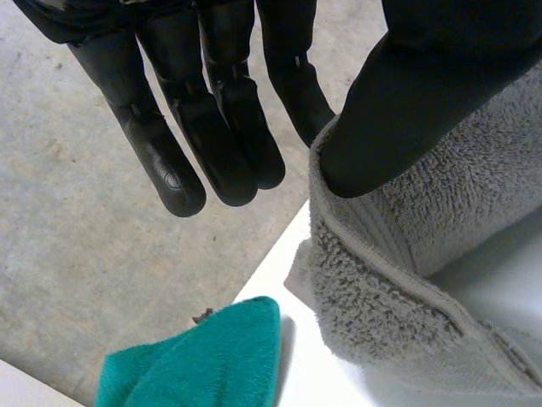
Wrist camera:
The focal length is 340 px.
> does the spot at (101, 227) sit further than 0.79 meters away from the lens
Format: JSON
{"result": false}
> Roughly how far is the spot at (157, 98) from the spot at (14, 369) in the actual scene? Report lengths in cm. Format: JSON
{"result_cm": 50.3}
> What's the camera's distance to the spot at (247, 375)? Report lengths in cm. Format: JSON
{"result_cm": 28.6}
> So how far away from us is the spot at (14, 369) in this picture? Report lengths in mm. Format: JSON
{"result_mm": 530}
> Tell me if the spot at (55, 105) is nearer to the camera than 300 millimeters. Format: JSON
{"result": false}
